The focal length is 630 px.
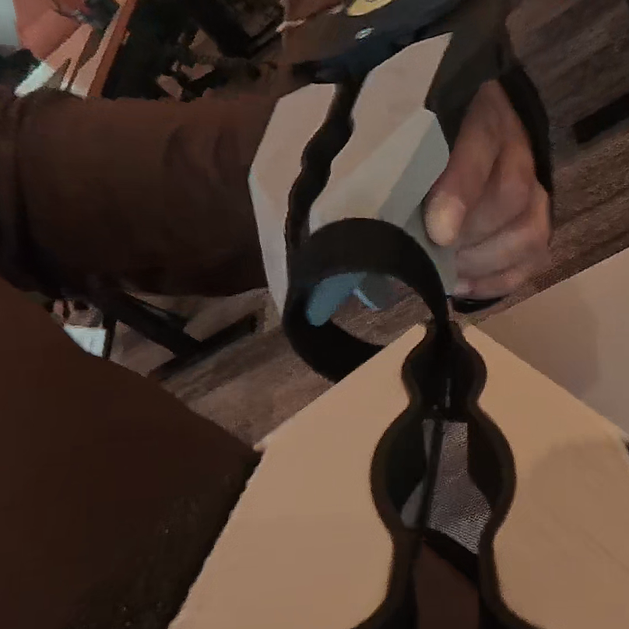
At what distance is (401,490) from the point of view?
10.0 centimetres

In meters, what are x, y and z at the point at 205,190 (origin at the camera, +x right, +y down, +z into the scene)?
(-0.051, -0.061, 0.359)

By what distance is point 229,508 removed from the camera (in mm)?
87

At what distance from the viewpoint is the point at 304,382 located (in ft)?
6.588

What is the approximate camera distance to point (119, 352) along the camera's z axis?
303.1cm

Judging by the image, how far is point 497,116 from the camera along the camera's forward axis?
0.220 m

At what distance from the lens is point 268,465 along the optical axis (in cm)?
9.4

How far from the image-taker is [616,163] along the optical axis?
1605mm

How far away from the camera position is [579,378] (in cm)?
45.6

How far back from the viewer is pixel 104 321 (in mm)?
2876
